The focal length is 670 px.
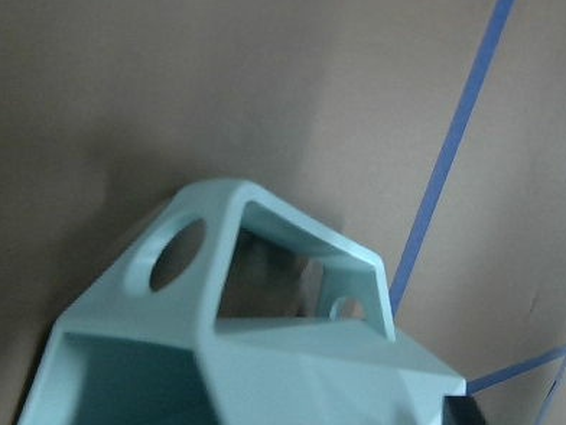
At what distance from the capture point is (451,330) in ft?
0.993

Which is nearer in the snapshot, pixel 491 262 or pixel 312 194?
pixel 312 194

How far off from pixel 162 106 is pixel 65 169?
0.081 feet

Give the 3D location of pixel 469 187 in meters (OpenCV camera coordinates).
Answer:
(0.073, -0.010, 0.258)

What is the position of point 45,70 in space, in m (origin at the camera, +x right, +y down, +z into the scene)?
(-0.044, -0.027, 0.126)

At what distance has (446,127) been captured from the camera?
0.228m

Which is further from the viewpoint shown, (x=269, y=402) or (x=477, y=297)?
(x=477, y=297)

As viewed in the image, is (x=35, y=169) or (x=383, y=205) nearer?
(x=35, y=169)

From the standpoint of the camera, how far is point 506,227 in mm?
295

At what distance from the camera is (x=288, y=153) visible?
181mm

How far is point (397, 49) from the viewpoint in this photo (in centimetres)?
19.3

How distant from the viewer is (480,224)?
277 millimetres

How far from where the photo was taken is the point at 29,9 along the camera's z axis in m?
0.120

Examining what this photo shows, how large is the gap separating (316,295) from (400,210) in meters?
0.043

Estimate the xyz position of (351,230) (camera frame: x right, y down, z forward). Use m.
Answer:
(0.022, 0.006, 0.216)

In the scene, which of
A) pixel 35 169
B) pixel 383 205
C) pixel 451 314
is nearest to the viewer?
pixel 35 169

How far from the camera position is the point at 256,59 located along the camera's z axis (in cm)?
15.9

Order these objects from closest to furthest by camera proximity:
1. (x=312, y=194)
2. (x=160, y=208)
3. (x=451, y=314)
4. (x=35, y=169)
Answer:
(x=35, y=169), (x=160, y=208), (x=312, y=194), (x=451, y=314)

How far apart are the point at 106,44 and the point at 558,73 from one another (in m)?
0.201

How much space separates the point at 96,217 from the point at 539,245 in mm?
250

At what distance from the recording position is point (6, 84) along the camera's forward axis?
0.123 metres

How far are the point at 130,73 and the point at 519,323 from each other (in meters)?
0.284

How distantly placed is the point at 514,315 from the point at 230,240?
0.248 metres
